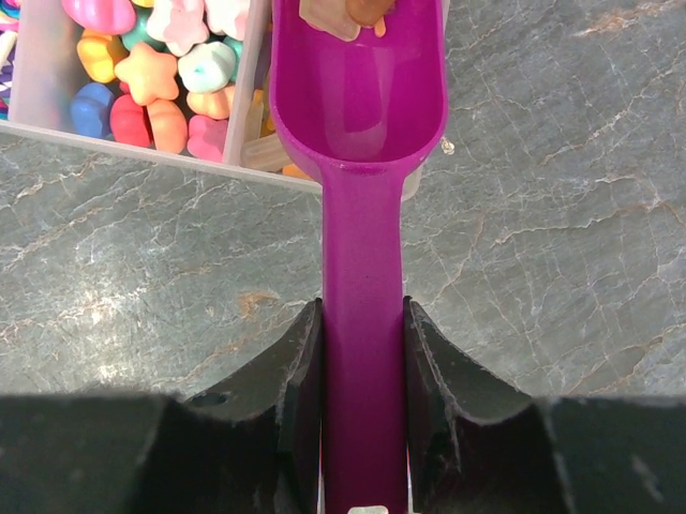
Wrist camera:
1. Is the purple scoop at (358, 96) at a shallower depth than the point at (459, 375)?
No
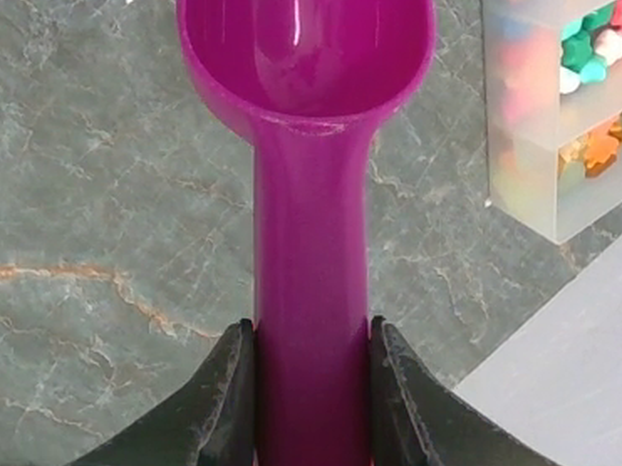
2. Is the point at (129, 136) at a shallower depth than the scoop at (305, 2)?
No
